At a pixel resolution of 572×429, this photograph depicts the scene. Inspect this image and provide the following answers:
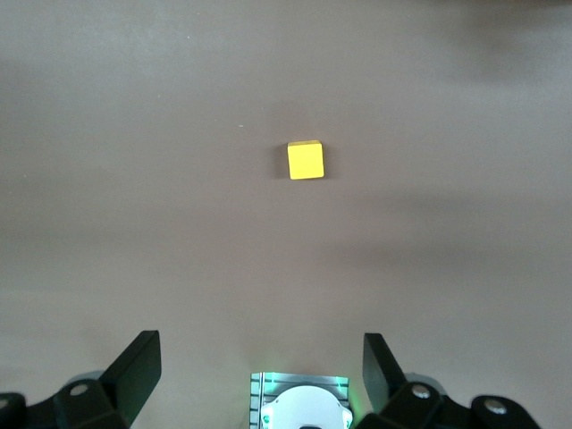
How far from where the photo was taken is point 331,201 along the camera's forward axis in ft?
1.878

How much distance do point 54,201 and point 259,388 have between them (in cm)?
51.9

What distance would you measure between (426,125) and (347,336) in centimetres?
40.2

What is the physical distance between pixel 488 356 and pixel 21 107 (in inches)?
36.45

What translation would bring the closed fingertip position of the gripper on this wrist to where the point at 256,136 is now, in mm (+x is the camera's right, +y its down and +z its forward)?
(-38, -184, 377)

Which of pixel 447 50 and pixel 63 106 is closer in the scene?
pixel 447 50

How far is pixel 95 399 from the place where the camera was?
10.5 centimetres

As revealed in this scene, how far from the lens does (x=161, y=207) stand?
58.1 centimetres

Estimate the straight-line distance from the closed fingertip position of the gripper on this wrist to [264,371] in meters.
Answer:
0.579

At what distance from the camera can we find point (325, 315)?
0.642 meters

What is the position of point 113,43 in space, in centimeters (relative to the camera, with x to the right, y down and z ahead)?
(-25.5, -25.3, 50.1)

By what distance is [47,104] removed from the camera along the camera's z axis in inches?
20.88

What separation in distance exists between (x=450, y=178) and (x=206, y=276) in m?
0.447

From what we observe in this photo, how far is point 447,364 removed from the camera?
2.207 feet

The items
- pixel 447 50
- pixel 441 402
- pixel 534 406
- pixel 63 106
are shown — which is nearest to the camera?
pixel 441 402

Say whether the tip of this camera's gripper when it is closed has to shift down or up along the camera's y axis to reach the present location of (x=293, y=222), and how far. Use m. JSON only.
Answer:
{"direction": "up", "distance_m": 0.049}

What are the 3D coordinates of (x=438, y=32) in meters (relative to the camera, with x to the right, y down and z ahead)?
(0.215, -0.262, 0.490)

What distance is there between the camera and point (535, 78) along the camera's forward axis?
0.506 meters

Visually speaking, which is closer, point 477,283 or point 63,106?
point 63,106

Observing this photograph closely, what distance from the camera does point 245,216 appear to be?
22.95 inches

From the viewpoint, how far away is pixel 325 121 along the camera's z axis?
53.2cm

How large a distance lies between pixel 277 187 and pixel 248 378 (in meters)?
0.399

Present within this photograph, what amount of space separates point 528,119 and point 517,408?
1.847 ft

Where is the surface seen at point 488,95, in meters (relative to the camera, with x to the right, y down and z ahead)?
(0.301, -0.181, 0.515)

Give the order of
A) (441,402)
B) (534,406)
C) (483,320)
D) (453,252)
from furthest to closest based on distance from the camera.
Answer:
(534,406), (483,320), (453,252), (441,402)

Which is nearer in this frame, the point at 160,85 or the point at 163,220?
the point at 160,85

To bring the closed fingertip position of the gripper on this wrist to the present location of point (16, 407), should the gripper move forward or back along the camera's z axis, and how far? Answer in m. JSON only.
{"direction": "back", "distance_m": 0.065}
